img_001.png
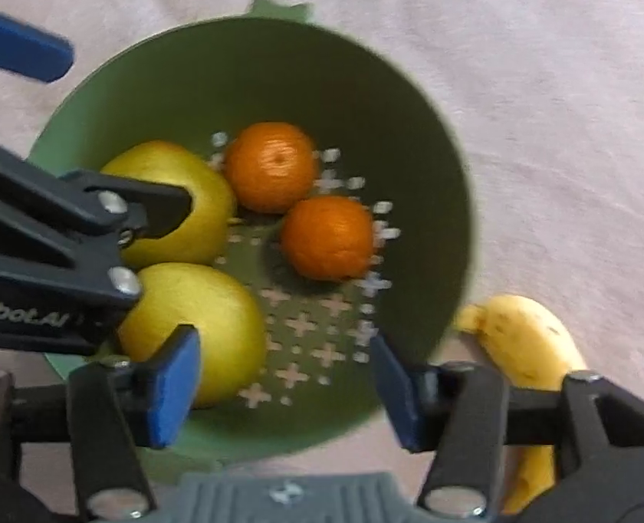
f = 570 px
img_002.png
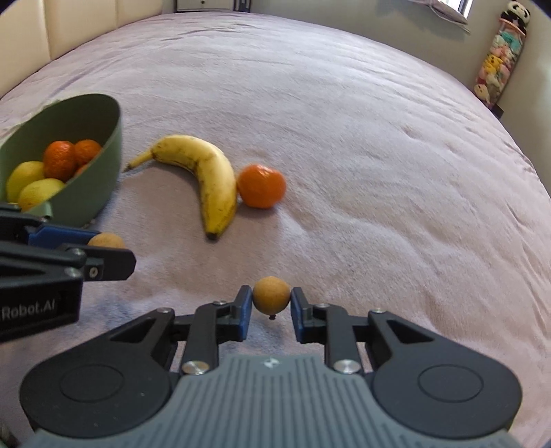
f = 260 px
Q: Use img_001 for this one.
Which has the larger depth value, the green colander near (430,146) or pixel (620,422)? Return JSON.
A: {"result": "green colander near (430,146)"}
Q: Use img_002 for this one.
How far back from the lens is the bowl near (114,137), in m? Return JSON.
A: {"result_m": 0.187}
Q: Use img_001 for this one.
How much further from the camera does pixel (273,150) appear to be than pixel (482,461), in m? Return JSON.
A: {"result_m": 0.210}
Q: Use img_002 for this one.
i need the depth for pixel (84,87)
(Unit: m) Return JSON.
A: {"result_m": 0.403}
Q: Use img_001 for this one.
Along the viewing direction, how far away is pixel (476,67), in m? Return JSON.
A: {"result_m": 0.353}
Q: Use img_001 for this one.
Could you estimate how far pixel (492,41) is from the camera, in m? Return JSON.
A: {"result_m": 0.363}
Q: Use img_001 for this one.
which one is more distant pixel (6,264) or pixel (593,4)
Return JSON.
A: {"result": "pixel (593,4)"}
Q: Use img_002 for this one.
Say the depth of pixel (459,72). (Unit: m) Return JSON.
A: {"result_m": 1.470}
